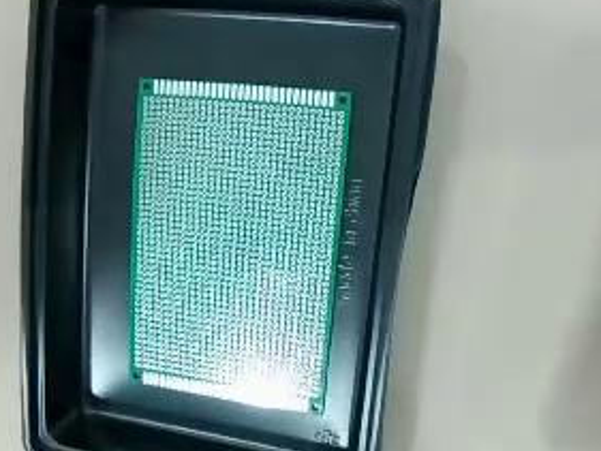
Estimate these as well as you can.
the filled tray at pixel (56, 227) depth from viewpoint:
27.5 cm
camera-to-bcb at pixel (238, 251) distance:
28.0 cm
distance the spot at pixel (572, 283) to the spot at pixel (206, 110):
14.4 cm
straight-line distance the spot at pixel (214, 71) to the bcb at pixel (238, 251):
6.6 cm
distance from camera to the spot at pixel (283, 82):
26.6 cm
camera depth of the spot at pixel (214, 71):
27.1 cm
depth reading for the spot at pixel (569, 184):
25.0 cm
